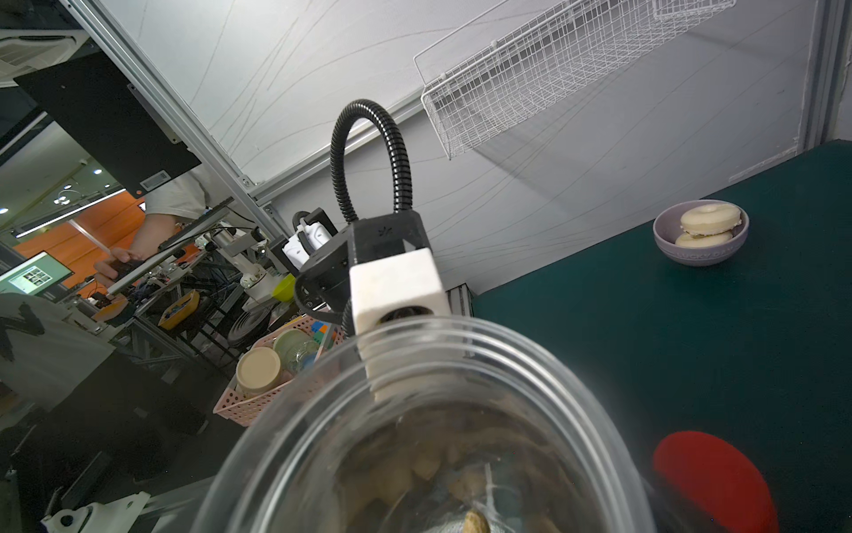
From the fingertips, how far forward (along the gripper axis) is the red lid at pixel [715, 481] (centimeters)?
6.6 centimetres
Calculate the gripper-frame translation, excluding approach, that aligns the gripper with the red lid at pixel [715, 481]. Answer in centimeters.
right by 20.2 centimetres; down by 14.5 centimetres
